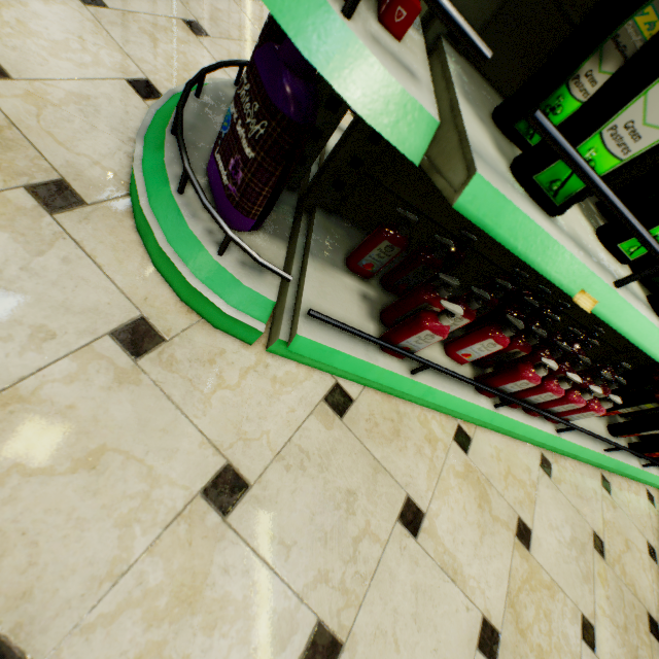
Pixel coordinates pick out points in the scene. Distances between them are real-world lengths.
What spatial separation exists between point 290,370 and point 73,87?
1.13m

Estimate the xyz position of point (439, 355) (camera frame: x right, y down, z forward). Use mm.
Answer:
(423, 101, 1270)

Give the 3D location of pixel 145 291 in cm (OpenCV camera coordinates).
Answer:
(-50, -10, 90)

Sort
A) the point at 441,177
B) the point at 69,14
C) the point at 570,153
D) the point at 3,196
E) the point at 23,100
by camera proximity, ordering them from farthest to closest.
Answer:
1. the point at 69,14
2. the point at 23,100
3. the point at 3,196
4. the point at 441,177
5. the point at 570,153

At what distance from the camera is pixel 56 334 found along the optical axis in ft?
2.45

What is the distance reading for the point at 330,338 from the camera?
998 millimetres

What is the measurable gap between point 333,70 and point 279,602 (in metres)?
1.06

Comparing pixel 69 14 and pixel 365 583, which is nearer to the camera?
pixel 365 583

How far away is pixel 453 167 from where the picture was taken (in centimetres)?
57

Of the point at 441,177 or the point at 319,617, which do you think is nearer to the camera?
the point at 441,177

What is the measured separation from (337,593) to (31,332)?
3.16ft

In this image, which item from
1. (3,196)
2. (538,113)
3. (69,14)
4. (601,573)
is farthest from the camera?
(601,573)

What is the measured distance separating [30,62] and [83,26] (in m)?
0.32

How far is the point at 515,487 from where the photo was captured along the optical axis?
1436mm

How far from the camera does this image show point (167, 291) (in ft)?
3.06

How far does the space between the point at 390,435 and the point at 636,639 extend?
155 cm

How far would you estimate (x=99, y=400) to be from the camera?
742mm

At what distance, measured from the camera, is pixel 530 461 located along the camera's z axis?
158cm

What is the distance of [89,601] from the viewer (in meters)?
0.61

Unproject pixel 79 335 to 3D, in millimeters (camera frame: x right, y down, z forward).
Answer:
(-585, 13, 772)

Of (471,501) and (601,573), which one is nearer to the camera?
(471,501)

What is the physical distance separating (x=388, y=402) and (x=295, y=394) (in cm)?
39

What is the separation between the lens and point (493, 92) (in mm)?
874
